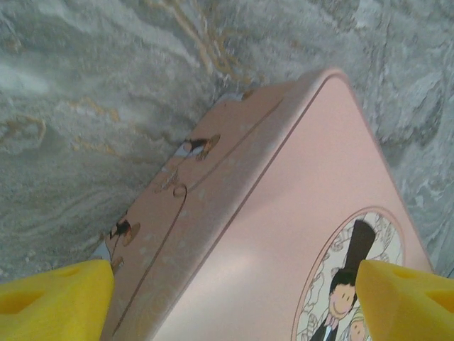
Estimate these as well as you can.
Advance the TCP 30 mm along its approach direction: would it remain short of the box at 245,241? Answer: no
